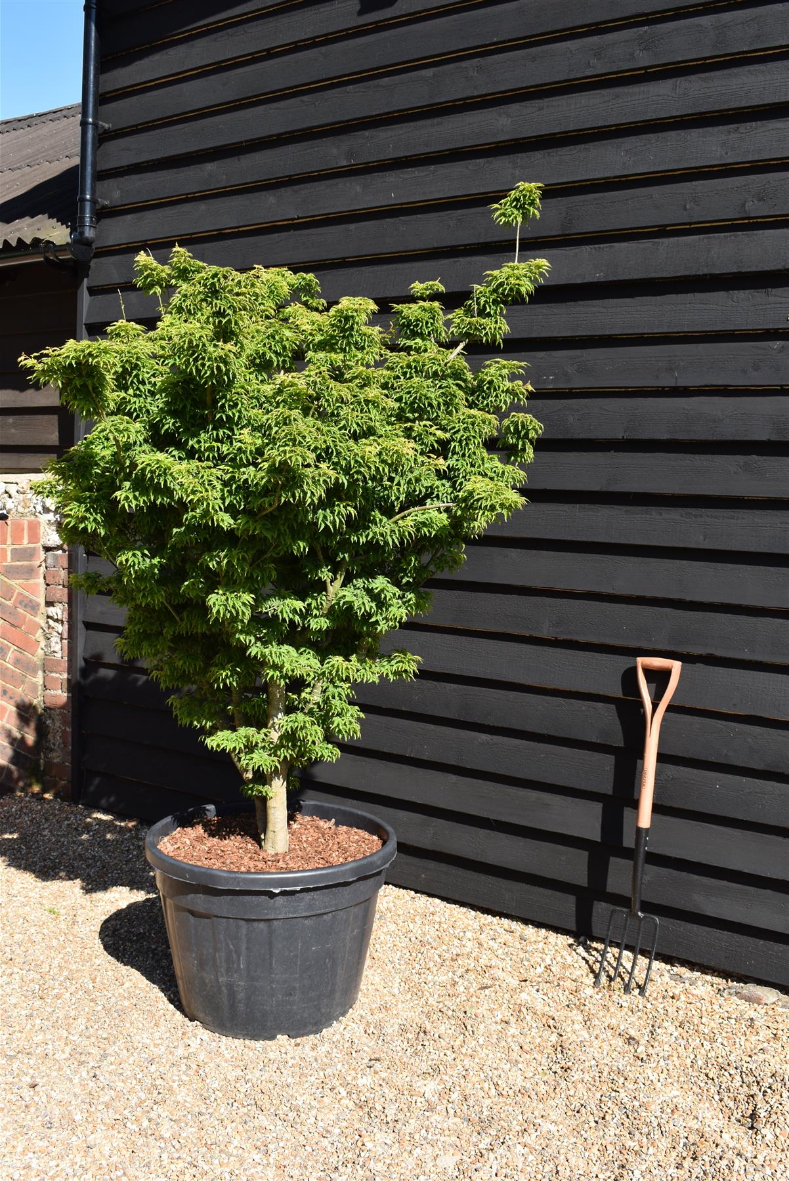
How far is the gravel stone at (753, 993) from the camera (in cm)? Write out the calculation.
Edge pixels: (725, 989), (779, 1001)
Actual size ≈ 19.2 cm
Apparent size = √((779 - 725)² + (1001 - 989)²) = 55 px
Focal length ≈ 950 px
Depth = focal length · actual size / apparent size = 950 · 19.2 / 55 = 331.6 cm
